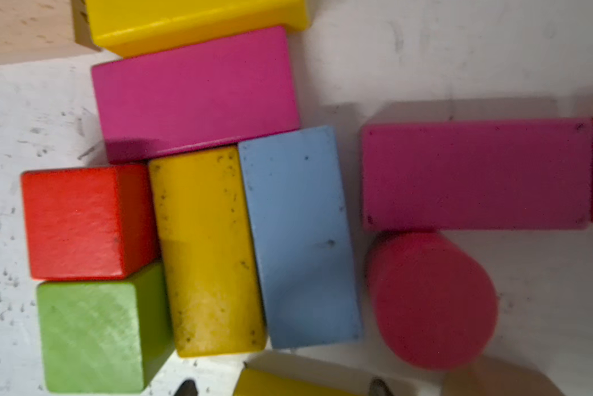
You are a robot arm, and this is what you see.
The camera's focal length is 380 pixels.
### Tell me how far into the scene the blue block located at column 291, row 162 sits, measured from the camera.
112 millimetres

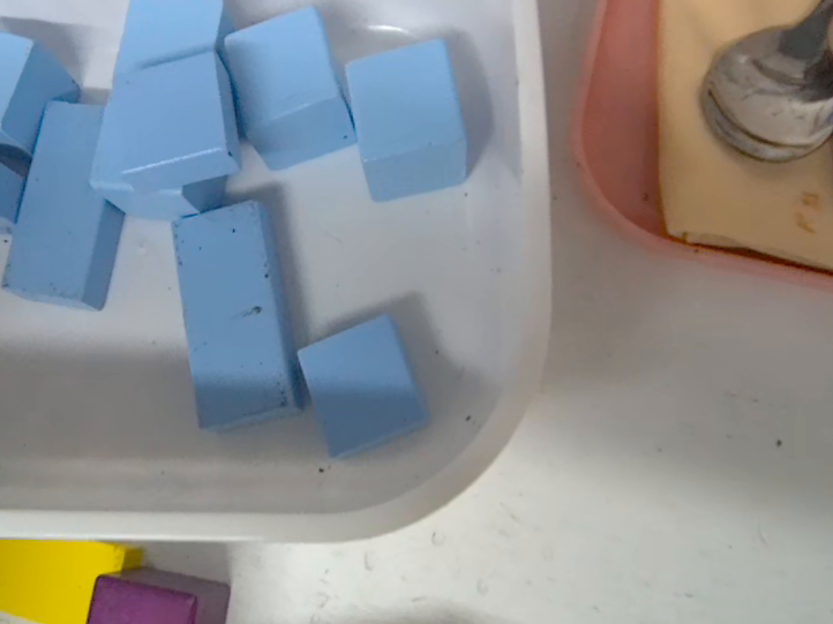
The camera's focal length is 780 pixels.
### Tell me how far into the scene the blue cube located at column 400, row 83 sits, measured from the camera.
219 millimetres

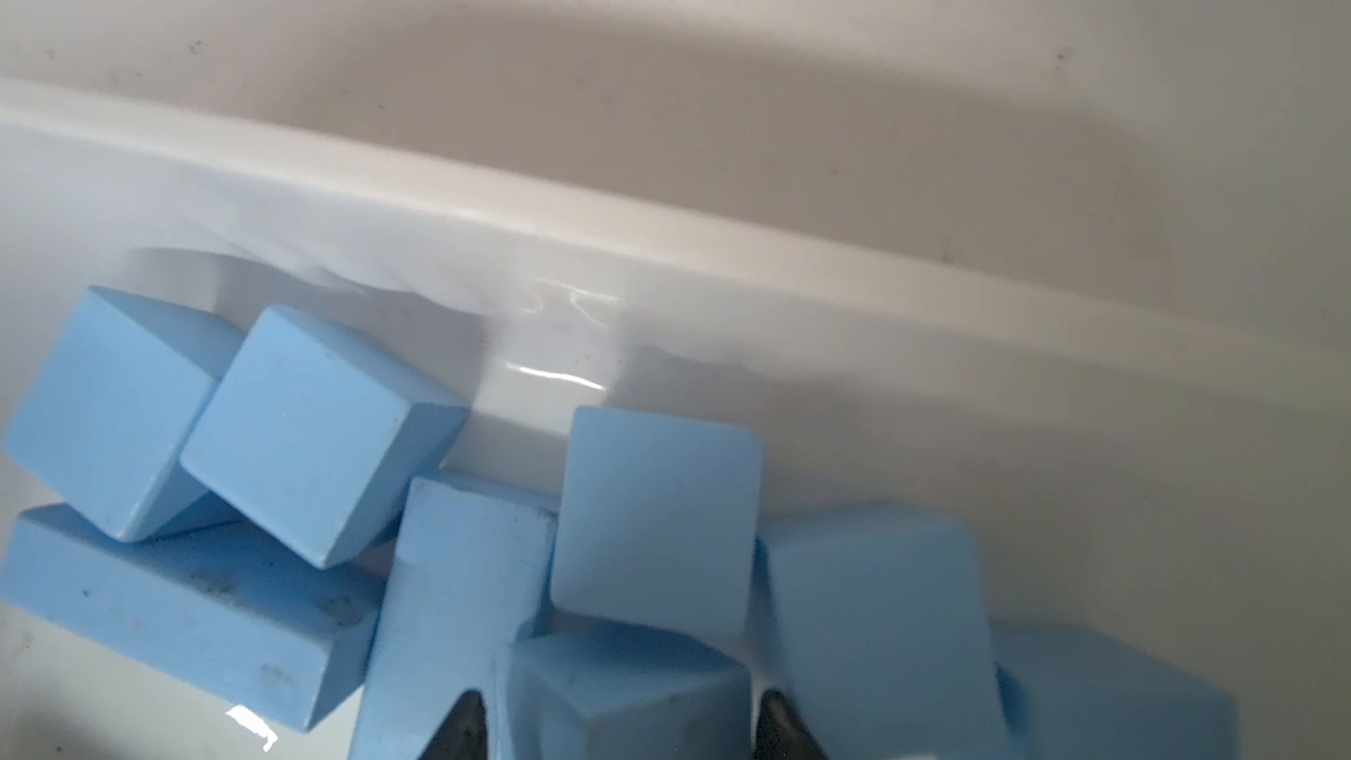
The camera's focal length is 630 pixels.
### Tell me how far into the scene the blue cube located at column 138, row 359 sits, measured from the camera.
105 millimetres

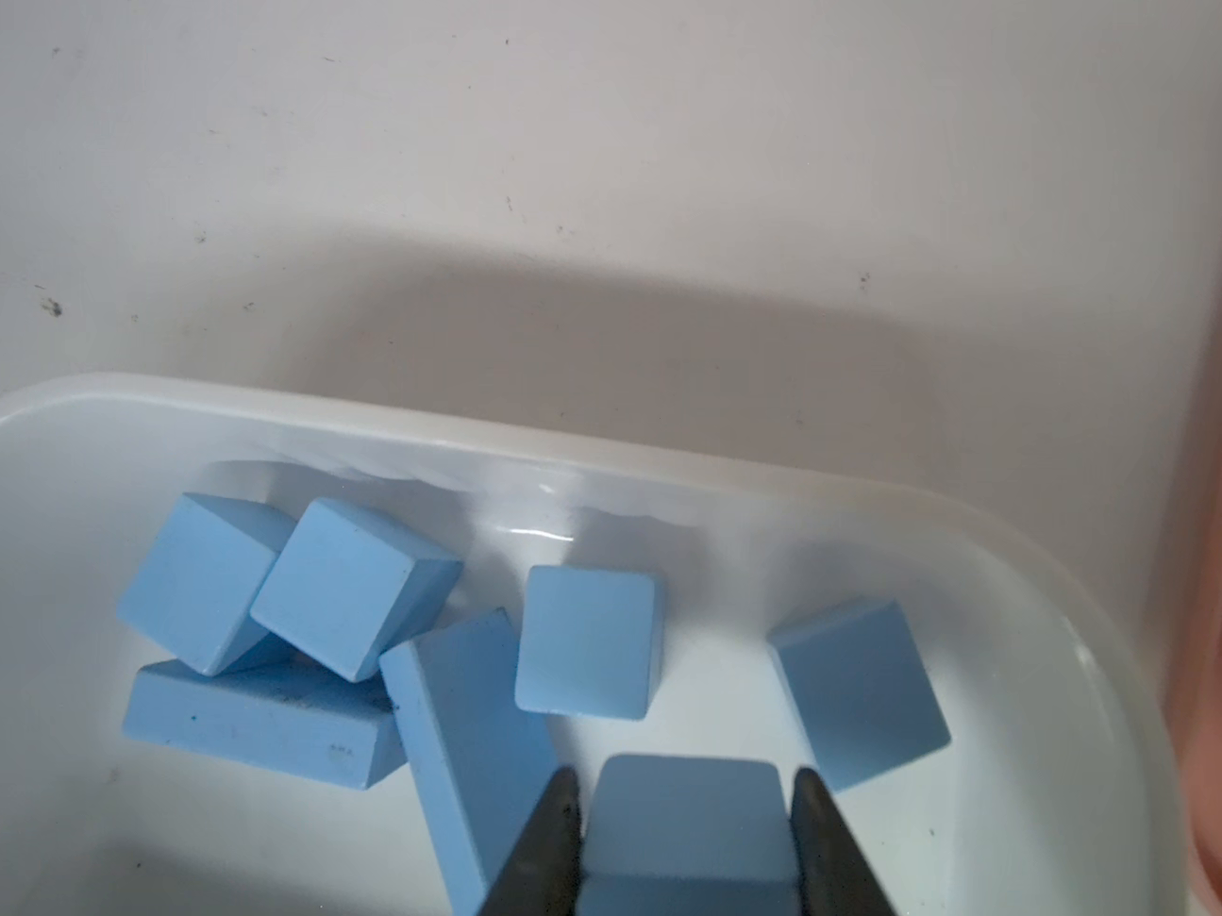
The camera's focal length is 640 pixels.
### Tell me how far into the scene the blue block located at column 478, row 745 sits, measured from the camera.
146 millimetres

